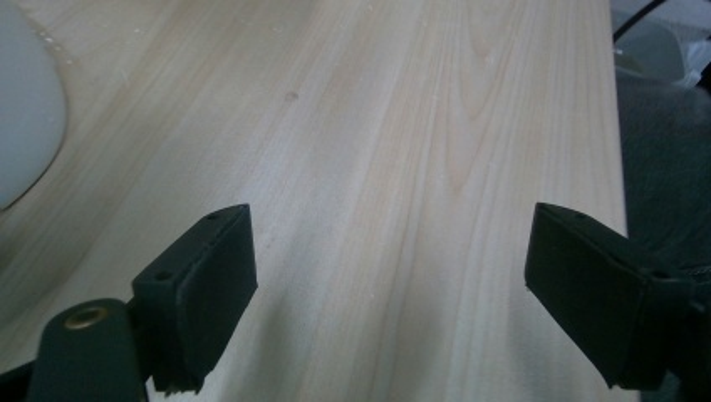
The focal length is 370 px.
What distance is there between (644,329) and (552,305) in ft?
0.077

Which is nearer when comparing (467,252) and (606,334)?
(606,334)

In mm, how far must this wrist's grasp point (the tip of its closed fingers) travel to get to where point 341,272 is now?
30

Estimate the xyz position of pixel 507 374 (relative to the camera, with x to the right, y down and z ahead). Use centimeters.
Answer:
(5.1, 5.8, 12.1)

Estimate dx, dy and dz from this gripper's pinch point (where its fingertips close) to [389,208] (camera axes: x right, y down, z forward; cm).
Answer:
(0.4, -0.5, 3.1)

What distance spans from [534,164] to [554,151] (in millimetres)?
14

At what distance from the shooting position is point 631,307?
0.065 m

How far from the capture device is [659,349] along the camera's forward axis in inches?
2.56

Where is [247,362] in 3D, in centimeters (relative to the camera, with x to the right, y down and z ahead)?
(-3.5, 5.1, 11.6)

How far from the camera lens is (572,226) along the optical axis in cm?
8.1

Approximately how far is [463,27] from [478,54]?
0.070 ft

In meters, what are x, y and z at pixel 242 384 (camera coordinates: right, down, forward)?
(-0.035, 0.057, 0.113)

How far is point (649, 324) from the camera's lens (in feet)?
0.210

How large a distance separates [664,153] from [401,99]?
223 millimetres

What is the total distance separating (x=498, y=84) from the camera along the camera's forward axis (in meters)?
0.181

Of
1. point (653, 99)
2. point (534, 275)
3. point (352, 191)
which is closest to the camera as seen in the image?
point (534, 275)

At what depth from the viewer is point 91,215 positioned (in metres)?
0.132

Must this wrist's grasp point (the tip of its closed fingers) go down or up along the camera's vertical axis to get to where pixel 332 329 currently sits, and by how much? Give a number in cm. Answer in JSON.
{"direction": "down", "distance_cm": 3.6}

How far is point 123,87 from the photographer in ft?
0.518

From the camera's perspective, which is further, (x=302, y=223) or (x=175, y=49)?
(x=175, y=49)

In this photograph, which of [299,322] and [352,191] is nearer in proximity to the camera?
[299,322]

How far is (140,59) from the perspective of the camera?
16.6 cm

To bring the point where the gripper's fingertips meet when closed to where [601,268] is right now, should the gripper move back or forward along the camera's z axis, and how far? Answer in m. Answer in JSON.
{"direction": "back", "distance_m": 0.041}

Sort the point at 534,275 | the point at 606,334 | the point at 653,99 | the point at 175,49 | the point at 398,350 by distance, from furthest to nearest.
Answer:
1. the point at 653,99
2. the point at 175,49
3. the point at 398,350
4. the point at 534,275
5. the point at 606,334

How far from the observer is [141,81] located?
161mm

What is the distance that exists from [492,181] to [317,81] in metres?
0.091
